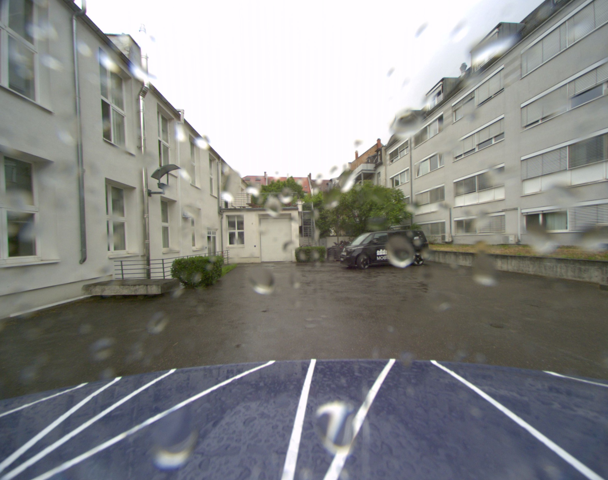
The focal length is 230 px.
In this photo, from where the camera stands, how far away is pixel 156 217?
389 inches

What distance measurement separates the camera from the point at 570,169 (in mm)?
10953

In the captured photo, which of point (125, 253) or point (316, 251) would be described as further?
point (316, 251)

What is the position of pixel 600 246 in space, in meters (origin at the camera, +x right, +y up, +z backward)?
(12.93, -0.29, -9.60)

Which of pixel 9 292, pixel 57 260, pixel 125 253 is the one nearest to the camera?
pixel 9 292

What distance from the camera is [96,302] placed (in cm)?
603

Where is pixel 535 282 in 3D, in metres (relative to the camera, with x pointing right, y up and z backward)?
(7.71, -1.40, -7.39)

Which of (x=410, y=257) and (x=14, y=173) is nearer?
(x=14, y=173)

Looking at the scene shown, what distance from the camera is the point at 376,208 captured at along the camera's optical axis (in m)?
22.5

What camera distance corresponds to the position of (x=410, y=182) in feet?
79.9

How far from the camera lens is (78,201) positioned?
21.0 feet

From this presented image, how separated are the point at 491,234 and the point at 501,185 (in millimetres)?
3229

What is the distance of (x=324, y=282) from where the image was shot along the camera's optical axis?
8801 mm

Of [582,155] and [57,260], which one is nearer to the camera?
[57,260]

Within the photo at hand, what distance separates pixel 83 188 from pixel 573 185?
19.7 m

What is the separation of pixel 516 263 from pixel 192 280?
37.7 feet

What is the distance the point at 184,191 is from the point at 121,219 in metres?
4.17

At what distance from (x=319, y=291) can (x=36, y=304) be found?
6725 mm

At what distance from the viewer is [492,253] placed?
10654 mm

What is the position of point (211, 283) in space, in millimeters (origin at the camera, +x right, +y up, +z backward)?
(-3064, -1450, -7981)

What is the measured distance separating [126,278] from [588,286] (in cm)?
1429

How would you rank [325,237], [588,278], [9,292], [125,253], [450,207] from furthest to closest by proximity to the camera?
[325,237] > [450,207] > [125,253] > [588,278] > [9,292]

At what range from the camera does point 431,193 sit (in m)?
21.3
